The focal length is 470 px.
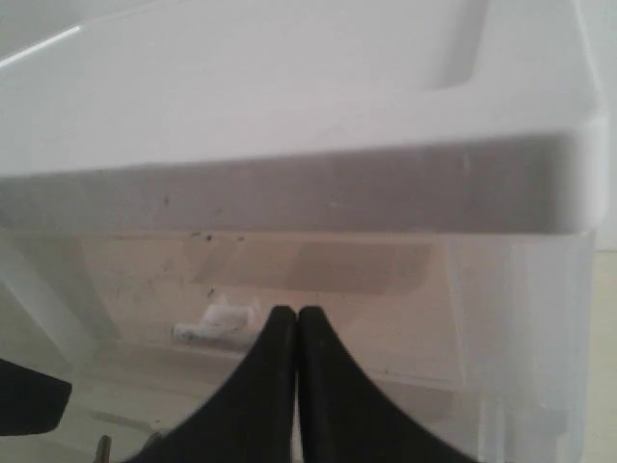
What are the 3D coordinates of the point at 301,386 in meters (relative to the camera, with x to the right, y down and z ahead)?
(-0.001, 0.035, 0.096)

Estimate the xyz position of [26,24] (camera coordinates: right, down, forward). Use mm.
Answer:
(-249, -165, 425)

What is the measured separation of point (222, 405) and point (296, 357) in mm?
25

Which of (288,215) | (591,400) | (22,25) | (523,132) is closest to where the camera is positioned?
(523,132)

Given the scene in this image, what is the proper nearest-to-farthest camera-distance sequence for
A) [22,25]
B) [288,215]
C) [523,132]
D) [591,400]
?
[523,132], [288,215], [591,400], [22,25]

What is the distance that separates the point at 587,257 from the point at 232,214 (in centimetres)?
32.6

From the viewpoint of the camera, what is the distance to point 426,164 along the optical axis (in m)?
0.072

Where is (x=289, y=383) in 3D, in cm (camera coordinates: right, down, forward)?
(-0.3, 3.0, 8.4)

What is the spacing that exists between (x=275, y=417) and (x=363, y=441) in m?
0.014

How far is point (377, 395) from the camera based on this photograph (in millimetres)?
78

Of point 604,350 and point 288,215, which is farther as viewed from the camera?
point 604,350

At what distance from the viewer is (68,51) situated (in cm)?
29.6

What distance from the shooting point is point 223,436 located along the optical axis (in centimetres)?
6.4

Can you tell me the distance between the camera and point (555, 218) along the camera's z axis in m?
0.069

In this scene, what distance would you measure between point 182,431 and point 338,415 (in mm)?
22

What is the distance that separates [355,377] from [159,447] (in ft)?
0.116

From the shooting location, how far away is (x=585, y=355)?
0.914 feet

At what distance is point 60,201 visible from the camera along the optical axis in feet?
0.393

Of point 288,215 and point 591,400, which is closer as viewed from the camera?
point 288,215

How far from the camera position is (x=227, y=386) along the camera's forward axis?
0.080 metres

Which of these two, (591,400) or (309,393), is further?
(591,400)

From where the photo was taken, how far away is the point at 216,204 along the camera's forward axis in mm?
98
